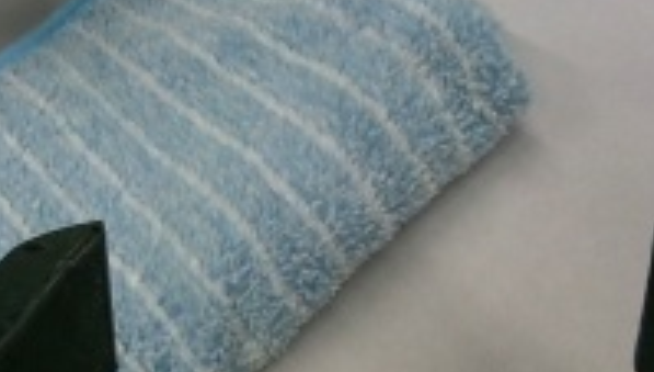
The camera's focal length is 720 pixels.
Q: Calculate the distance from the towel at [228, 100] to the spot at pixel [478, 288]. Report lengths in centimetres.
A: about 7.9 cm
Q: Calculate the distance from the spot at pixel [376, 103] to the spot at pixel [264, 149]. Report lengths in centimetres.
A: about 2.9 cm
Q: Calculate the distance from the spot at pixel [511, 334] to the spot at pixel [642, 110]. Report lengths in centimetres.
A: about 7.1 cm
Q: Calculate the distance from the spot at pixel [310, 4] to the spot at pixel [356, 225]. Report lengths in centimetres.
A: about 6.6 cm
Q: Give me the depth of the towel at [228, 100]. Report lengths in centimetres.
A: about 18.7 cm
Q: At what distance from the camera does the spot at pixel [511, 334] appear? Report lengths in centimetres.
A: about 15.6 cm
